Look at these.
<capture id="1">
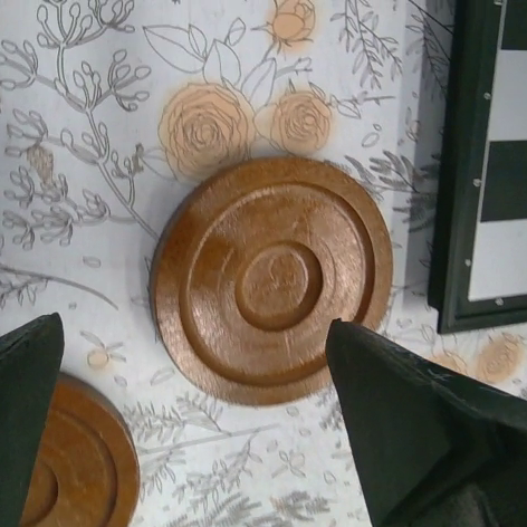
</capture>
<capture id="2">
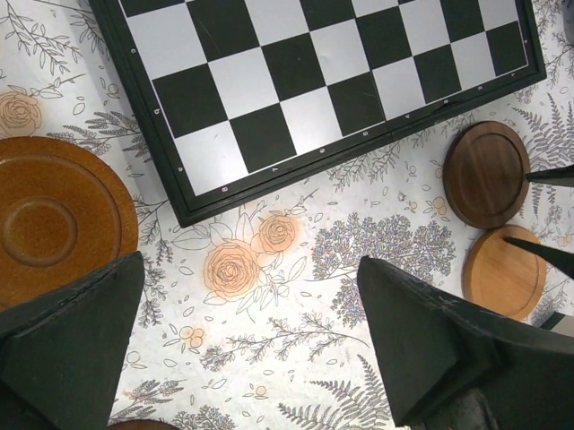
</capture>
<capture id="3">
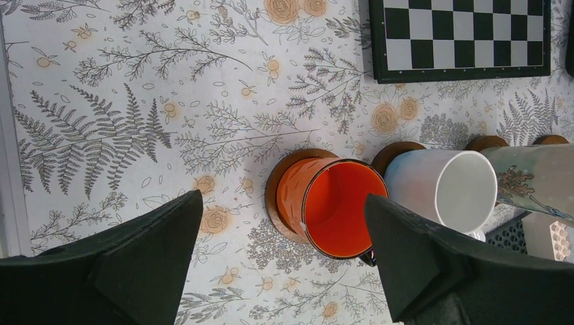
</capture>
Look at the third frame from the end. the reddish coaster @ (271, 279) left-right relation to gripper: right
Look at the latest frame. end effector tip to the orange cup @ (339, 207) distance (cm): 19
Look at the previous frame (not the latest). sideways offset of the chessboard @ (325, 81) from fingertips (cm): right 5
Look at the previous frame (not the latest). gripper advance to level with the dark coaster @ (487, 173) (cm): 15
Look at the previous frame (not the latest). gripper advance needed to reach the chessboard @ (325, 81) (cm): 15
